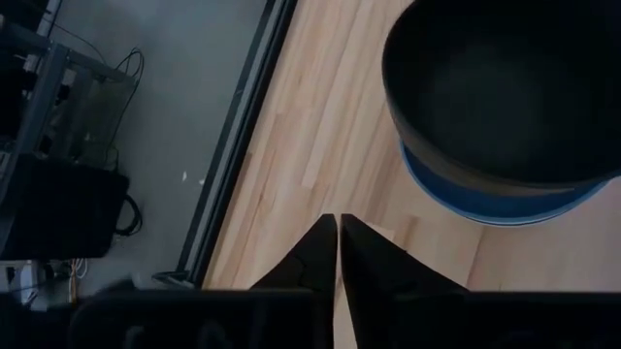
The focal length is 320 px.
Prompt: In this image, how far are the gripper's fingertips from the blue bowl near [539, 208]? I need it in cm.
Response: 18.1

